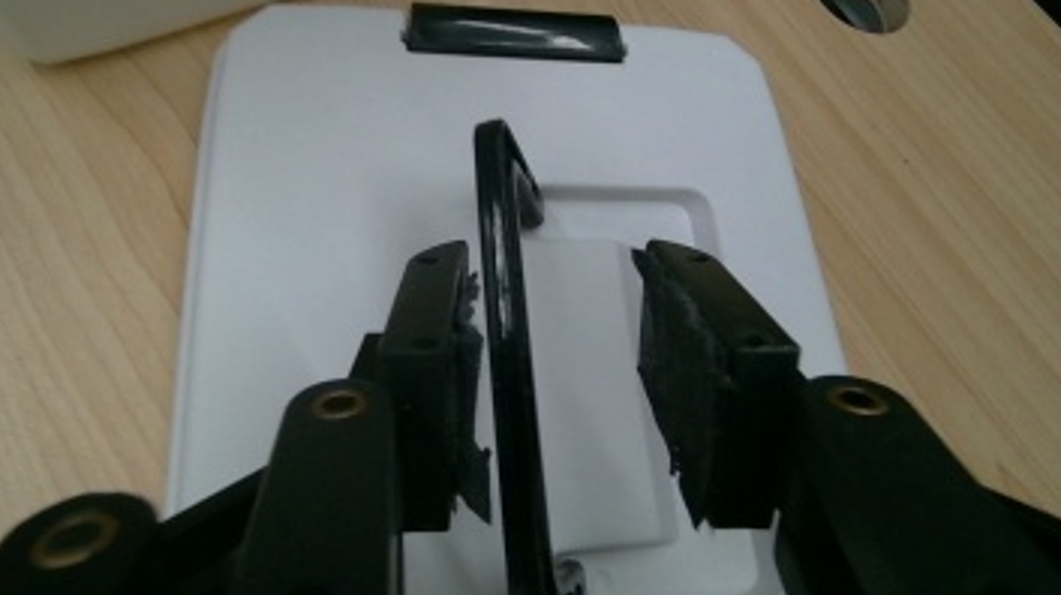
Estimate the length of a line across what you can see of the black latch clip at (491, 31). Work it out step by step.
Physical size ≈ 6.6 cm
Endpoints: (407, 27), (620, 39)
Size in the image = √((620 − 407)² + (39 − 27)²) = 213 px
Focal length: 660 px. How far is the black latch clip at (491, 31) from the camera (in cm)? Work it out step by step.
Depth = focal length × physical size / size in the image = 660 × 6.6 / 213 = 20.5 cm
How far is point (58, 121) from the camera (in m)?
0.192
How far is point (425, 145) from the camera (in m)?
0.182
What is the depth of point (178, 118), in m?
0.199
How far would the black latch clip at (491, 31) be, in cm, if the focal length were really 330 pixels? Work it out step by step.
Depth = focal length × physical size / size in the image = 330 × 6.6 / 213 = 10.2 cm
